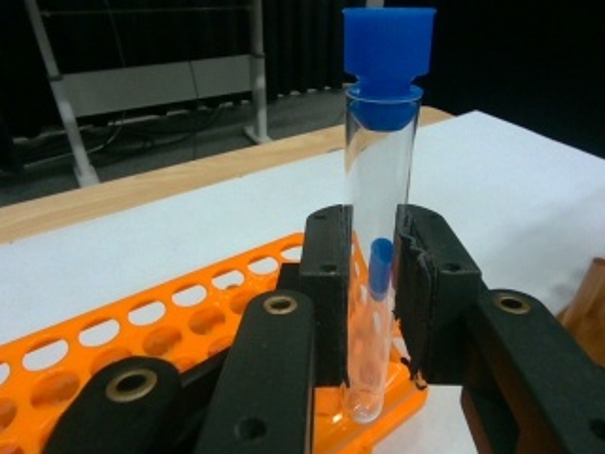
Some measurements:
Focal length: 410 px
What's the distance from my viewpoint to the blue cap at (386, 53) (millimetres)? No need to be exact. It's roughly 60 millimeters from the lens.
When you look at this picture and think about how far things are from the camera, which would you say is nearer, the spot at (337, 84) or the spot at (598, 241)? Should be the spot at (598, 241).
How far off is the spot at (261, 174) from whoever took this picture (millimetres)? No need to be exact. 432 millimeters or so.
